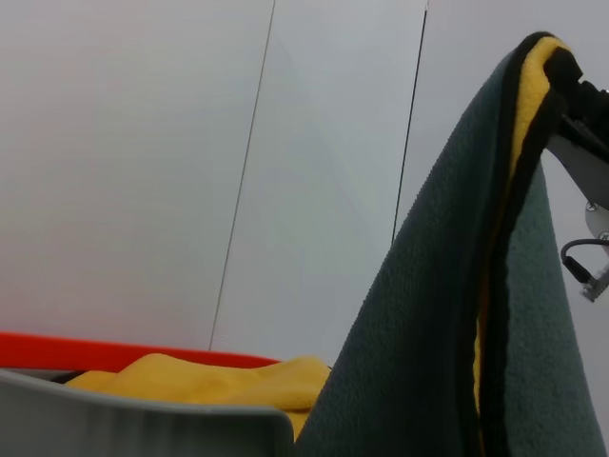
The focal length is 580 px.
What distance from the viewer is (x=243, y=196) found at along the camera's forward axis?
601 millimetres

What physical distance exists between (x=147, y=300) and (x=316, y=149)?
314 millimetres

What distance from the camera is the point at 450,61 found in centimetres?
99.1

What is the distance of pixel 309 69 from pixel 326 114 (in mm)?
63

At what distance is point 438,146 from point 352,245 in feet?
0.854

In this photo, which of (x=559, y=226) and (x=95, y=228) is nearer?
(x=95, y=228)

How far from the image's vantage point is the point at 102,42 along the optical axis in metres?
0.459

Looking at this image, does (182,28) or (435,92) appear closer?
(182,28)

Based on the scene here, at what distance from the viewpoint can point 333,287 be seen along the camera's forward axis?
2.484 feet

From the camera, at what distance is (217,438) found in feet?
0.674

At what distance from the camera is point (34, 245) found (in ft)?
1.363

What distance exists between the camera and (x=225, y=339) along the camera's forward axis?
581 millimetres

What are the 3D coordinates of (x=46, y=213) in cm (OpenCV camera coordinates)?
(-18.2, -1.3, 42.2)

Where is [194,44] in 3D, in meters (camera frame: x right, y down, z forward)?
(-0.097, -0.174, 0.544)

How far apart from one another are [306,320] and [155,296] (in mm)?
243

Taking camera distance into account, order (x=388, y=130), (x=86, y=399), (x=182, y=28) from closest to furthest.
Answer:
(x=86, y=399)
(x=182, y=28)
(x=388, y=130)

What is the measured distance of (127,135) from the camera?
1.571ft

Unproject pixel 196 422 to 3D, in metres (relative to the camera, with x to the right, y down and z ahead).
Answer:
(-0.035, 0.065, 0.198)

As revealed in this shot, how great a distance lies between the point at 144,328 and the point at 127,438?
318mm

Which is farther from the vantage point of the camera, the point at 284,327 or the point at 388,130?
the point at 388,130

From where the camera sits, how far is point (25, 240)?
0.410m

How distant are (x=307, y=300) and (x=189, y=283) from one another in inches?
7.95

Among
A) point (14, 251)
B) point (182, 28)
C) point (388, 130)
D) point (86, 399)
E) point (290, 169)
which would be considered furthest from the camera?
point (388, 130)
